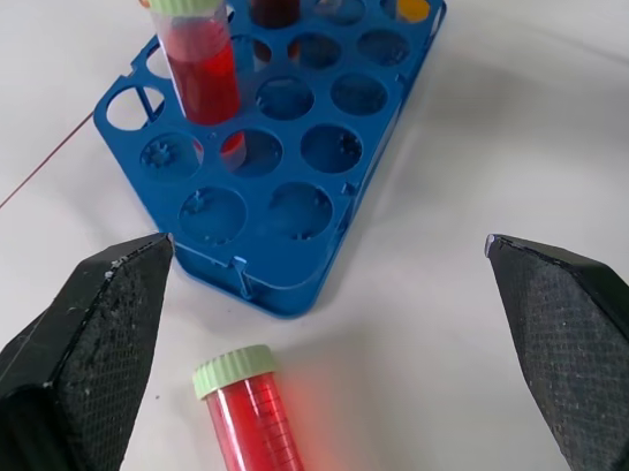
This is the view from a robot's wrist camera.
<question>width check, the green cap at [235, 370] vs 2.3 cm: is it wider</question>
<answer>No.</answer>
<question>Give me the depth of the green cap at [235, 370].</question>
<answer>17.0 cm.</answer>
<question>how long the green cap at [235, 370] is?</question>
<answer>3.1 cm.</answer>
